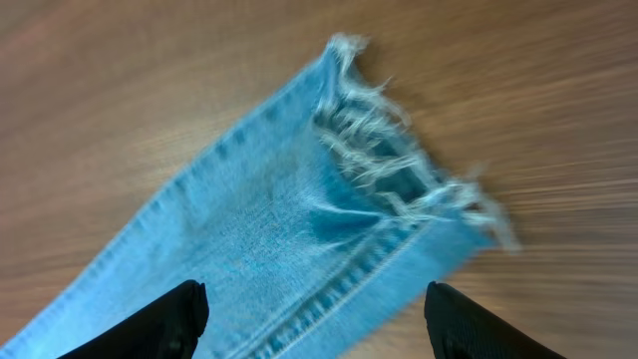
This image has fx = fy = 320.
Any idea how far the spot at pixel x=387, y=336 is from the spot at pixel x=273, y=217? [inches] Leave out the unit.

3.6

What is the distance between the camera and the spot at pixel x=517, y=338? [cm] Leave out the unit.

6.1

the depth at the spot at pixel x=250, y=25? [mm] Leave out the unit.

199

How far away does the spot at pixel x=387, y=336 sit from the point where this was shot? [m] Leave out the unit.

0.169

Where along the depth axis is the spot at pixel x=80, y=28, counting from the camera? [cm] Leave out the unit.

26.9

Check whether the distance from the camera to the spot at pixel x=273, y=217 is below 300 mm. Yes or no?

yes

